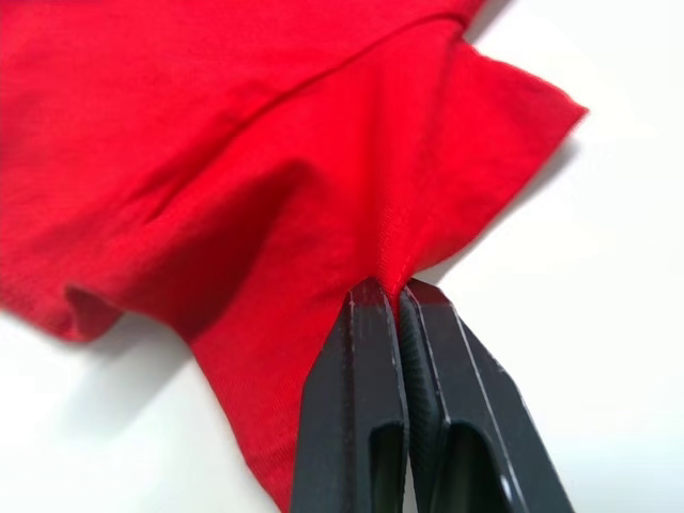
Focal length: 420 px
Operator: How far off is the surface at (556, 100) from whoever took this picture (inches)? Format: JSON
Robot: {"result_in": 4.4}
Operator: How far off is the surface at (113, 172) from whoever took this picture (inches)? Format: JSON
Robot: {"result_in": 4.7}
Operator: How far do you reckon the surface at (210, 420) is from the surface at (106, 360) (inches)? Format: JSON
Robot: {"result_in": 1.4}
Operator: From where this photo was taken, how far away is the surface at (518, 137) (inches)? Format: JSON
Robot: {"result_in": 4.3}
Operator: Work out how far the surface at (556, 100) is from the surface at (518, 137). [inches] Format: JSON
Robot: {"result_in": 0.6}
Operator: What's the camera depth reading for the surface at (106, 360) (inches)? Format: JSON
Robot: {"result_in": 4.4}
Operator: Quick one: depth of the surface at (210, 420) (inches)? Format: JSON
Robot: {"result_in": 4.0}
